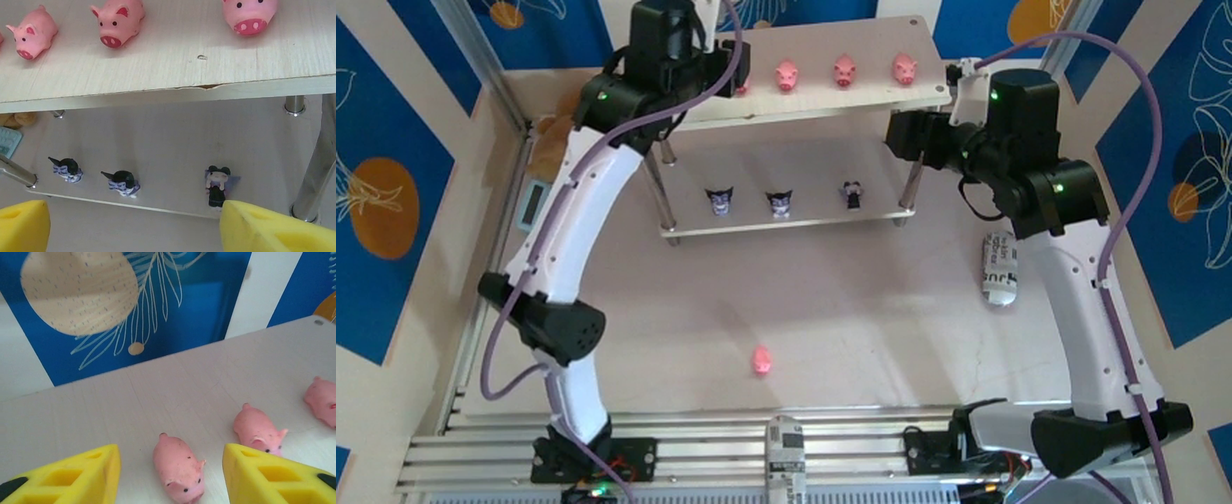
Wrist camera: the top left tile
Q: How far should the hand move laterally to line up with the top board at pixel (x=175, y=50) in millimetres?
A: 28 to the right
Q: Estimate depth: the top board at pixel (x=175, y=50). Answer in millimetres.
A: 190
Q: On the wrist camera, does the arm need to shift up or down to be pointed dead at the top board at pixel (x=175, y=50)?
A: up
